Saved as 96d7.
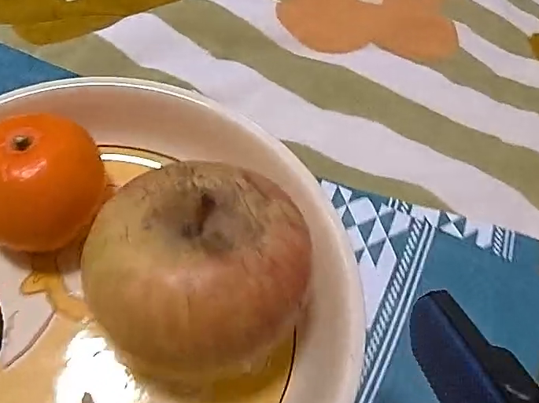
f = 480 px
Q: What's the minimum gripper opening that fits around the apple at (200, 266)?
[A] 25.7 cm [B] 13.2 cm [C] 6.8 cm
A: [C] 6.8 cm
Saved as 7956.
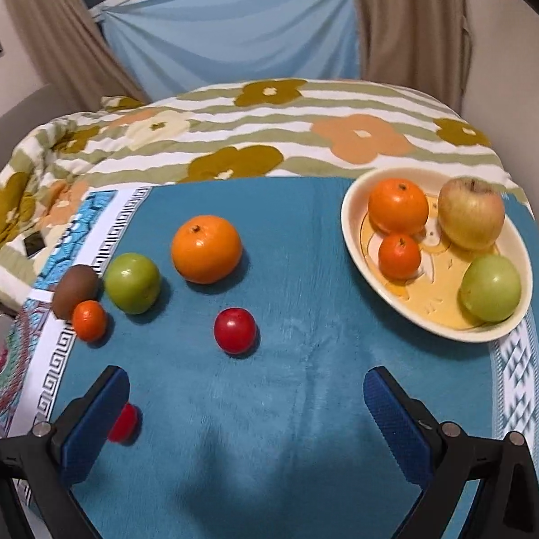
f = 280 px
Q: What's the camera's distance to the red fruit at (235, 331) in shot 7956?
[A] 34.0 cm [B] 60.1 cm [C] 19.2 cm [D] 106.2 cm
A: [C] 19.2 cm
